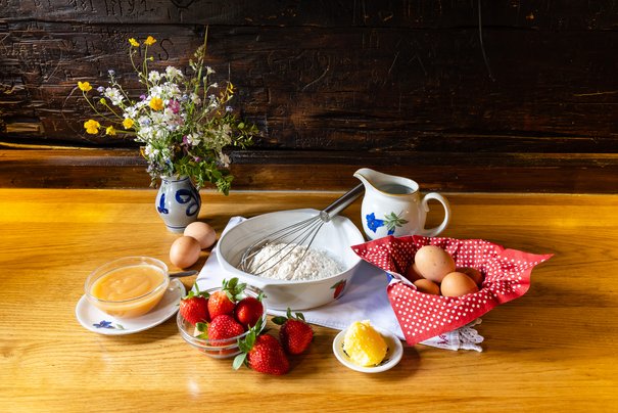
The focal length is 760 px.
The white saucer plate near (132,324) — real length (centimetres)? Around 14.7 cm
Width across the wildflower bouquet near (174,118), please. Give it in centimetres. Around 28.1 cm
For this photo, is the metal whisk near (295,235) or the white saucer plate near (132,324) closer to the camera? The white saucer plate
